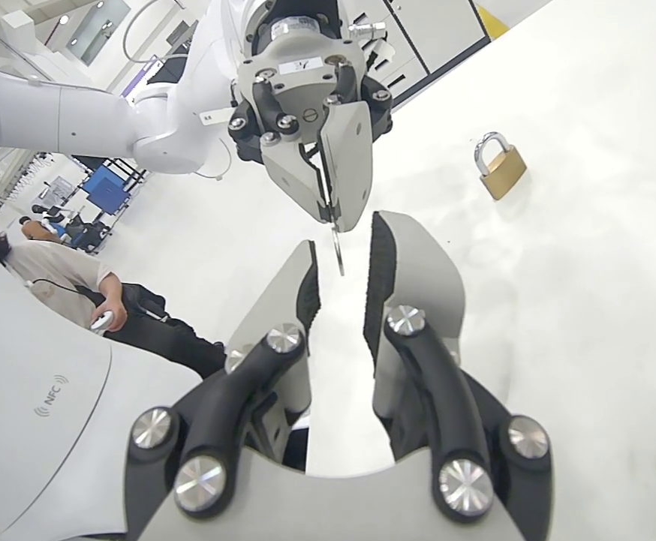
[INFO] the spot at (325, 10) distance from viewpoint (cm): 21.0
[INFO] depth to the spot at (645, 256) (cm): 23.5
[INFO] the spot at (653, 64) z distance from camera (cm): 30.9
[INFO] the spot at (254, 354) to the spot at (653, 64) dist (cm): 44.9
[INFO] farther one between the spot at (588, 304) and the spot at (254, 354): spot at (588, 304)
